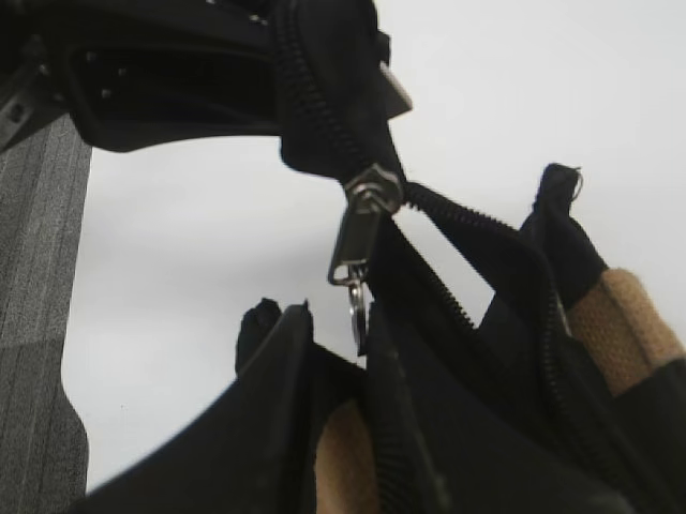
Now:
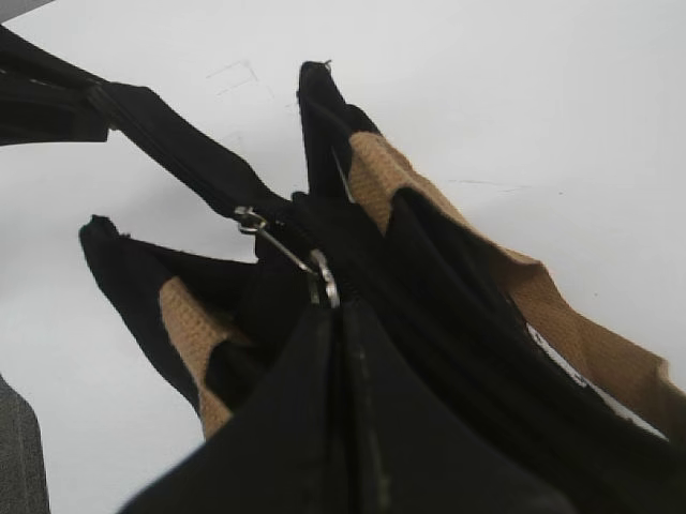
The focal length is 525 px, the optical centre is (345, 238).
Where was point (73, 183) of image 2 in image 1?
[177, 202]
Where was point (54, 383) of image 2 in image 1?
[111, 416]
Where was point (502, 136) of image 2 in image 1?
[660, 259]
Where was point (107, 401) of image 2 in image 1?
hidden
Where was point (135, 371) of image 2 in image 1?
hidden
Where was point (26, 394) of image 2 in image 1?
[79, 420]
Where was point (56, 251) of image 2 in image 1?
[145, 269]
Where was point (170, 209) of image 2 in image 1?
[271, 253]
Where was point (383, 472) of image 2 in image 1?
on the gripper
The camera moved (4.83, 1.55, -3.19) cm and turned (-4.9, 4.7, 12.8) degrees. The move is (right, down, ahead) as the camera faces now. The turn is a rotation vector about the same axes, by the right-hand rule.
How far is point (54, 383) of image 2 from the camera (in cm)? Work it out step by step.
Same point in image 1: (111, 416)
Lens distortion: small
Corrected for the turn = (111, 416) rotated by (4.9, -4.7, -12.8) degrees = (107, 425)
Shift in x = 107 - 54 = 53 px
Pixels from centre = 107 - 345 = -238 px
Depth = (focal length · move right - pixels from centre · move ahead) / shift = (525 · 4.83 - (-238) · (-3.19)) / 53 = (2535.75 - 759.22) / 53 = 1776.53 / 53 = 33.5 cm
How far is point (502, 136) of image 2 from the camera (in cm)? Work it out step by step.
Same point in image 1: (660, 259)
Lens distortion: small
Corrected for the turn = (660, 259) rotated by (4.9, -4.7, -12.8) degrees = (598, 151)
Shift in x = 598 - 502 = 96 px
Pixels from centre = 598 - 345 = 253 px
Depth = (focal length · move right - pixels from centre · move ahead) / shift = (525 · 4.83 - 253 · (-3.19)) / 96 = (2535.75 - (-807.07)) / 96 = 3342.82 / 96 = 34.8 cm
